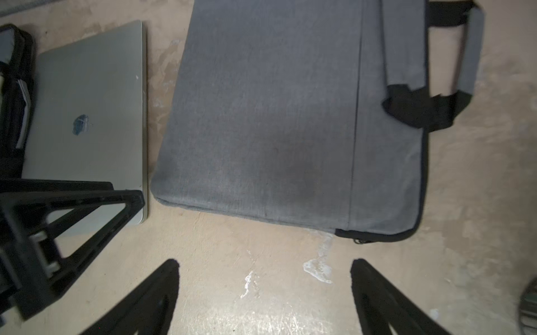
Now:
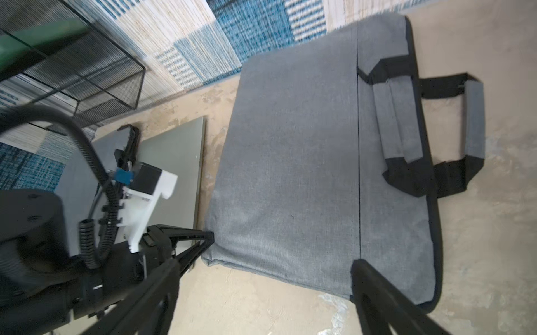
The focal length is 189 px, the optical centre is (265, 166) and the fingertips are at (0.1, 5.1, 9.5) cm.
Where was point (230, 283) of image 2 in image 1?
[200, 229]
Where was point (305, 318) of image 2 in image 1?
[289, 252]
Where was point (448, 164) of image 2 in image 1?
[442, 97]
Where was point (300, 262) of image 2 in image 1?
[285, 199]
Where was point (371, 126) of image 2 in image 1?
[375, 45]
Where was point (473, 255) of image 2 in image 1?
[449, 176]
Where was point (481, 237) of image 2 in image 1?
[458, 159]
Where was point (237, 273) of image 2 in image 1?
[207, 216]
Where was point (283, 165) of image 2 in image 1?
[266, 87]
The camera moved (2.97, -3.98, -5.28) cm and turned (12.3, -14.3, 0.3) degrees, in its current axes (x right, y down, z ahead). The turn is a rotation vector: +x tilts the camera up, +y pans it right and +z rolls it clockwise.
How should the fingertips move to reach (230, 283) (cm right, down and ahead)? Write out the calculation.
In image 1: (200, 229)
Lens distortion: small
Corrected for the turn = (200, 229) rotated by (-12.3, 14.3, -0.3) degrees = (246, 274)
Disparity in x = 246 - 230 = 16 px
Pixels from centre = 246 - 265 = -19 px
Depth = (focal length × move right - pixels from centre × move ahead) / disparity = (189 × 2.97 - (-19) × (-5.28)) / 16 = (561.33 - 100.32) / 16 = 461.01 / 16 = 28.8 cm
Right of the camera ≈ -5.3 cm
Down from the camera ≈ 16.8 cm
Offset = (right, down, depth) - fingertips = (-5.3, 16.8, 28.8) - (0.1, 5.1, 9.5) = (-5.4, 11.7, 19.3) cm
Would closing now pinch that exact spot? no
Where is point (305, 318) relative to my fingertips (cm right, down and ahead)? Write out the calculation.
In image 1: (289, 252)
Lens distortion: small
Corrected for the turn = (289, 252) rotated by (-12.3, 14.3, -0.3) degrees = (348, 316)
Disparity in x = 348 - 305 = 43 px
Pixels from centre = 348 - 265 = 83 px
Depth = (focal length × move right - pixels from centre × move ahead) / disparity = (189 × 2.97 - 83 × (-5.28)) / 43 = (561.33 - (-438.24)) / 43 = 999.57 / 43 = 23.2 cm
Right of the camera ≈ 5.0 cm
Down from the camera ≈ 17.5 cm
Offset = (right, down, depth) - fingertips = (5.0, 17.5, 23.2) - (0.1, 5.1, 9.5) = (4.9, 12.4, 13.7) cm
Would closing now pinch that exact spot? no
